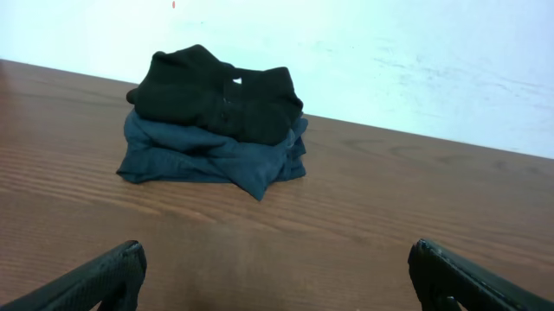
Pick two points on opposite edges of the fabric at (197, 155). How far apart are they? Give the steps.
True span ≈ 23.1 cm
Edge pixels: (126, 152), (300, 160)
Span in pixels = √((300 − 126)² + (160 − 152)²) = 174 px
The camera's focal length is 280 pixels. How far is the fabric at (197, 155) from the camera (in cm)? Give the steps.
Depth = focal length × true span ÷ span in pixels = 280 × 23.1 ÷ 174 = 37.2 cm
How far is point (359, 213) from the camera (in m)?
0.377
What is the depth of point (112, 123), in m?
0.442
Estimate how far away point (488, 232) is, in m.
0.395
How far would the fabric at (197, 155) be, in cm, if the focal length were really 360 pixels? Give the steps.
Depth = focal length × true span ÷ span in pixels = 360 × 23.1 ÷ 174 = 47.8 cm
